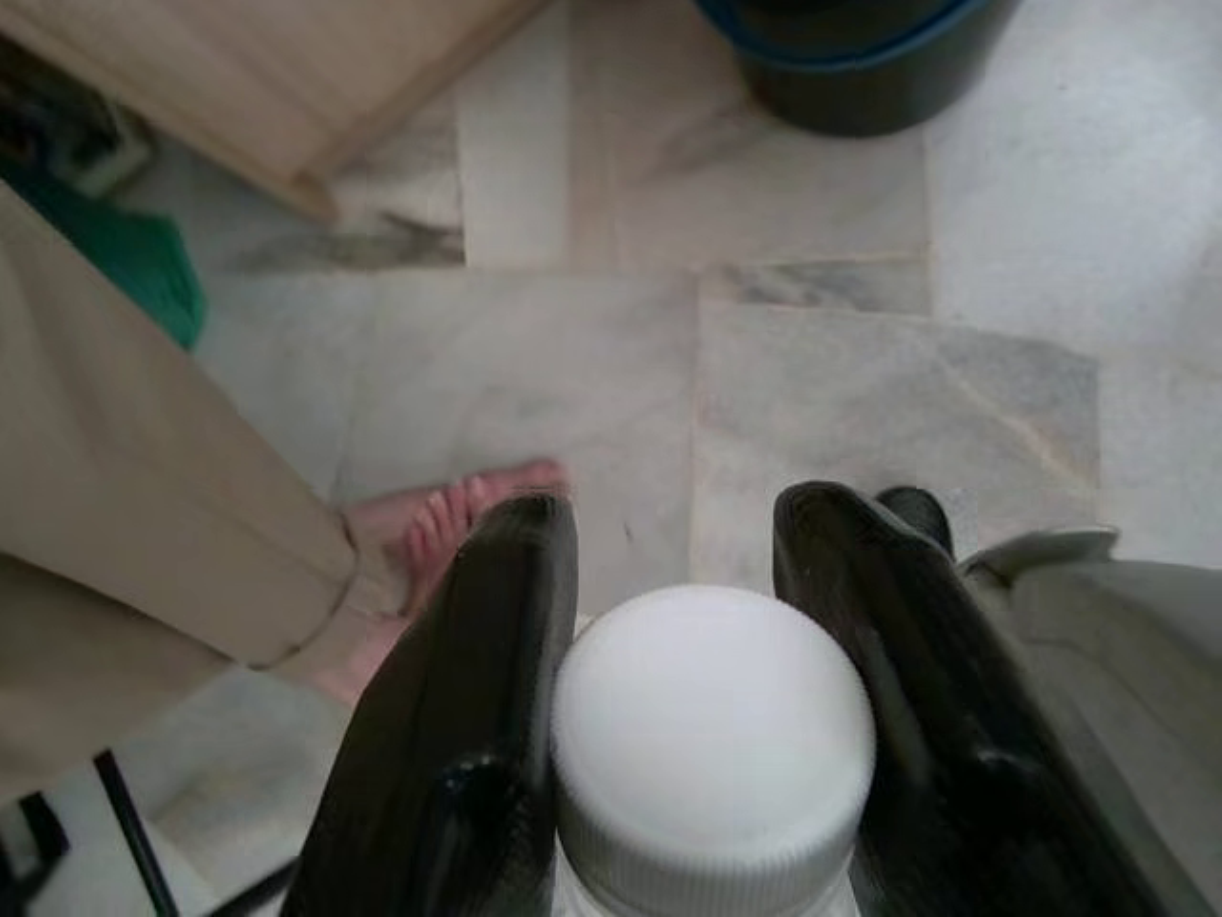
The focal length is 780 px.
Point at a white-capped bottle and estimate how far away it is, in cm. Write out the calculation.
Location: (711, 736)
Endpoints: (554, 750), (875, 750)
Apparent span = 875 - 554 = 321 px
Physical span ~ 2.6 cm
Depth = focal length * physical span / apparent span = 780 * 2.6 / 321 = 6.3 cm
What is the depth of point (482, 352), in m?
0.749
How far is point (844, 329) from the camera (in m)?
0.652
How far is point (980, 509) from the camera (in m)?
0.610
